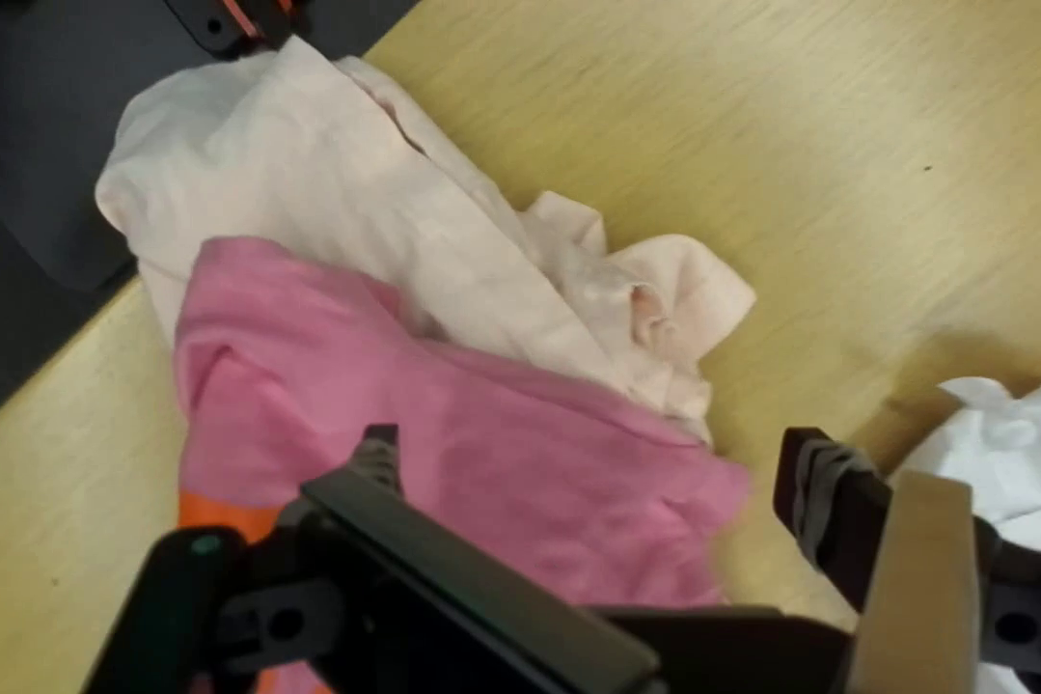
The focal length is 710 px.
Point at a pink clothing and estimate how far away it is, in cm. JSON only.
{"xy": [551, 469], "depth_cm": 19.2}
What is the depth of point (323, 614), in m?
0.112
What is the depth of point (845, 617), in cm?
27.9
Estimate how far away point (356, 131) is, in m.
0.224
